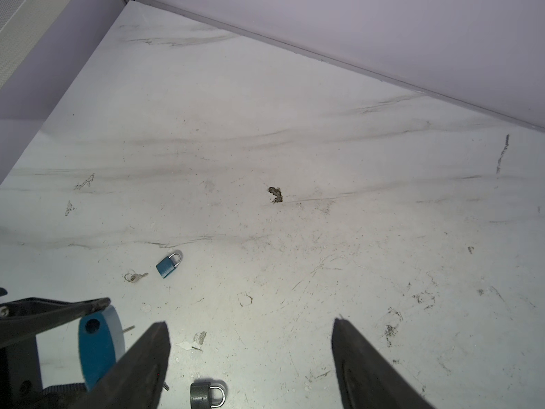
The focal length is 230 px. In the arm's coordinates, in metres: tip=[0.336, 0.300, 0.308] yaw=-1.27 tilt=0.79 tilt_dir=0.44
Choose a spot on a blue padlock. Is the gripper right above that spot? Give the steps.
Blue padlock: pixel (167, 264)
Where the gripper would land: (269, 292)
Offset right in the picture ≈ -0.169 m
Offset up in the picture ≈ 0.042 m
Picture right, in the arm's axes = (cos(yaw), sin(yaw)) = (cos(-1.27), sin(-1.27)) = (0.296, -0.955)
Picture up, in the arm's axes = (-sin(yaw), cos(yaw)) = (0.955, 0.296)
Move = offset right × picture right + offset up × picture up = -0.169 × (0.296, -0.955) + 0.042 × (0.955, 0.296) = (-0.010, 0.174) m
Goal = tip + move = (0.336, 0.300) + (-0.010, 0.174) = (0.326, 0.474) m
Length of the move = √((-0.010)² + 0.174²) = 0.174 m
Lined up (within 0.02 m)? 0.174 ≥ 0.02, so no
